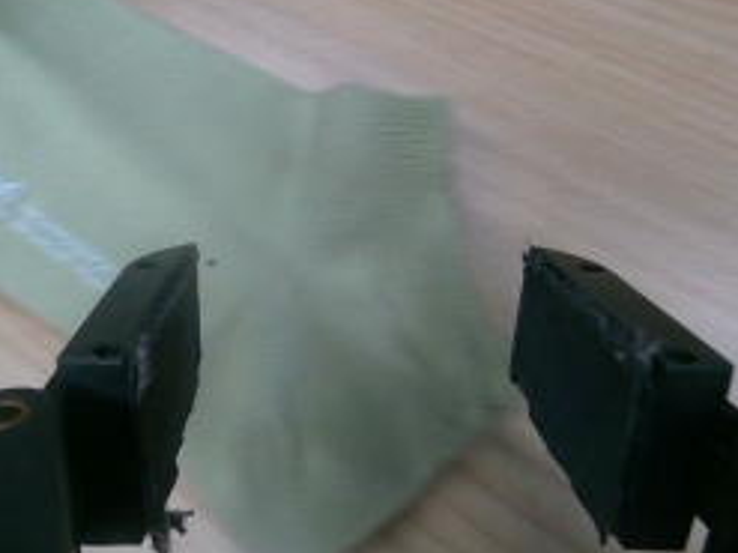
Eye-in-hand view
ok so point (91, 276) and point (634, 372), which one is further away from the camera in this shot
Point (91, 276)
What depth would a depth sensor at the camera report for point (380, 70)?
6.5 inches
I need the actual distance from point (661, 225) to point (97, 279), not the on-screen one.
5.1 inches
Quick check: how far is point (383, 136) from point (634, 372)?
3.9 inches
